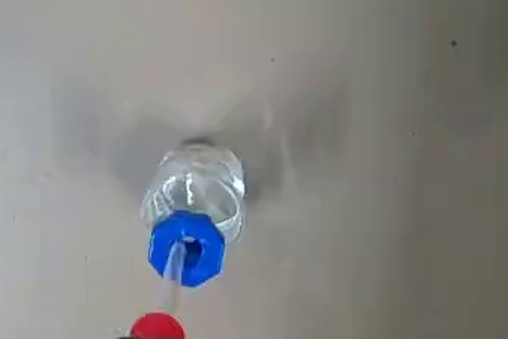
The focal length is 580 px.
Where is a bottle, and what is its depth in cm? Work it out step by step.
Pixel: (192, 206)
Opposite edges: (141, 215), (243, 220)
Apparent span = √((243 − 141)² + (220 − 215)²) = 102 px
Real span ≈ 5.4 cm
Depth = focal length × real span / apparent span = 580 × 5.4 / 102 = 30.7 cm
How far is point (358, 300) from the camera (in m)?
0.376
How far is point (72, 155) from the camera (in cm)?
36.8
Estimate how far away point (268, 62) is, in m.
0.339
